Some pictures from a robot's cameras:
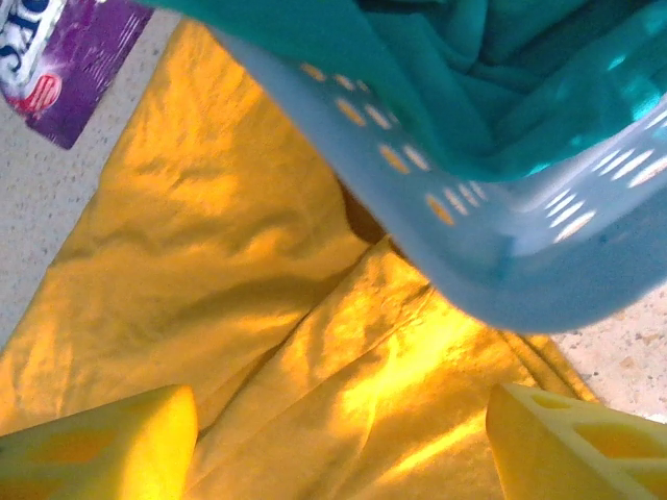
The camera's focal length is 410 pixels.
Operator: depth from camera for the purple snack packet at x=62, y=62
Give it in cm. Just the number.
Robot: 21.2
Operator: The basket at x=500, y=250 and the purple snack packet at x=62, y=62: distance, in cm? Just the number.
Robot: 23.9
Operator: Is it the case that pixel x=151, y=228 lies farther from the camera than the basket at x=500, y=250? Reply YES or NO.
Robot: YES
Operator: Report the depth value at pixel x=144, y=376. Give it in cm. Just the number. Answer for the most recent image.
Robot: 25.6
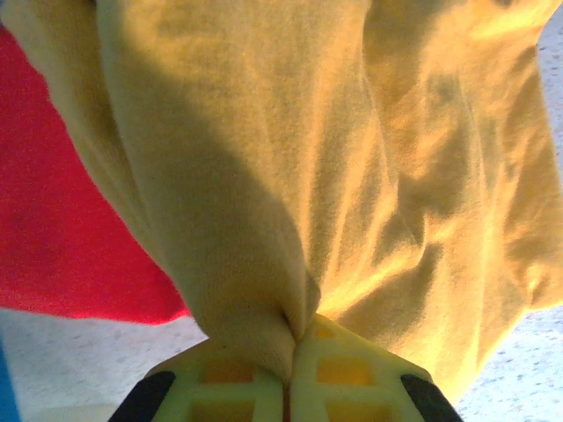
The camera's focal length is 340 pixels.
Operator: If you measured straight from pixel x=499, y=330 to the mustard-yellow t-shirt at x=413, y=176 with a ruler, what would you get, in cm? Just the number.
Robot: 13.3
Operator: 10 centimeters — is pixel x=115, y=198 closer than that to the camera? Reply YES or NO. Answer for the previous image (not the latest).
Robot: NO
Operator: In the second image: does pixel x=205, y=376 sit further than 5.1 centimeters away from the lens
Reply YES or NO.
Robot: YES
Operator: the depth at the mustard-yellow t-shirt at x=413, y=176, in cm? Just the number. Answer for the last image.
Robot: 16.3
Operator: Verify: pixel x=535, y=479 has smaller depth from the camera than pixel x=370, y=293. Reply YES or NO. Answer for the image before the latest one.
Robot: YES
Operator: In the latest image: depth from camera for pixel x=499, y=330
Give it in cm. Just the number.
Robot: 21.8
